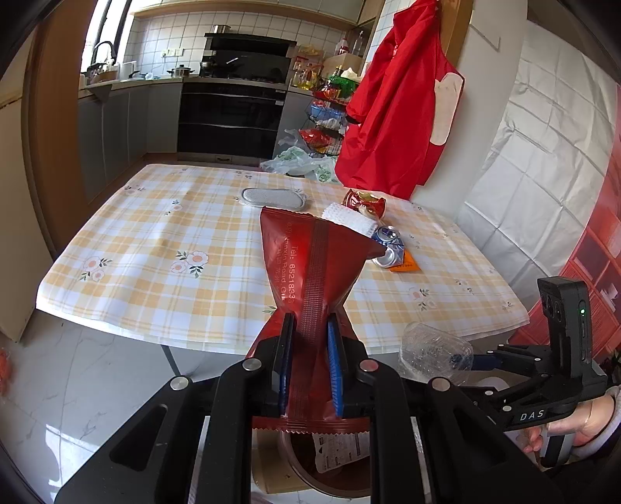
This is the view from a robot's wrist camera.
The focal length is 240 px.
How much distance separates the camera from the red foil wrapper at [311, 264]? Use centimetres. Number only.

12

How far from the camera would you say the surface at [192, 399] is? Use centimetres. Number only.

6

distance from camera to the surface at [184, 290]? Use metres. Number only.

0.32

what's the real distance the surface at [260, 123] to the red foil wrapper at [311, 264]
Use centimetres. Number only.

205

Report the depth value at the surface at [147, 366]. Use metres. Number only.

0.60

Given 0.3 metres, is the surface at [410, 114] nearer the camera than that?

No.

